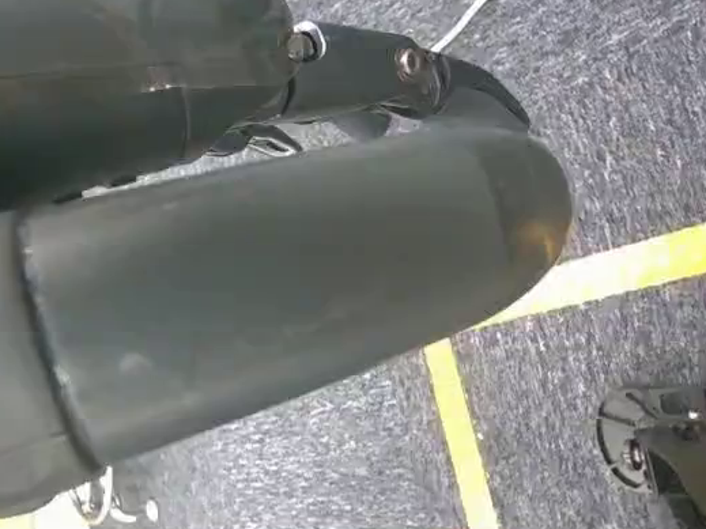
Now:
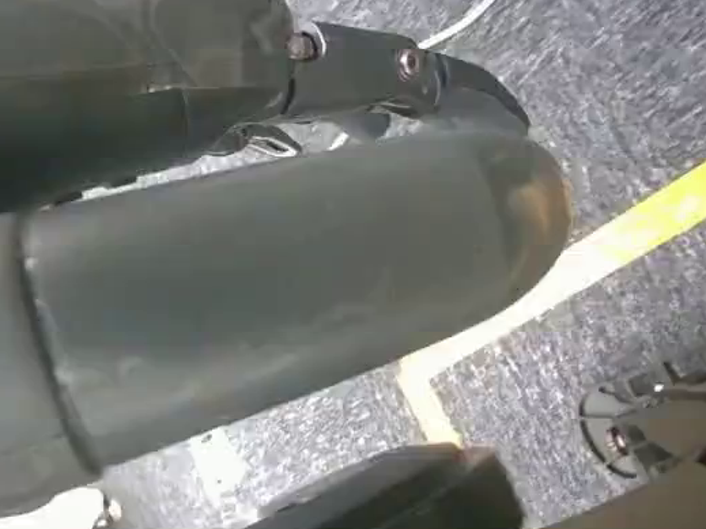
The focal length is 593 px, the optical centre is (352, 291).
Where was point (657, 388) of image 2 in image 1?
[691, 415]
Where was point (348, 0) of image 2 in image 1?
out of view
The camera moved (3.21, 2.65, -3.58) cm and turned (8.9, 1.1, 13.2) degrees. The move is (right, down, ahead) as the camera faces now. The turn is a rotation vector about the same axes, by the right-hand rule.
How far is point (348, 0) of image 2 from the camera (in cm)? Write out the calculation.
Same point in image 1: out of view, so can't triangulate
Depth by eye ≈ 85.2 cm
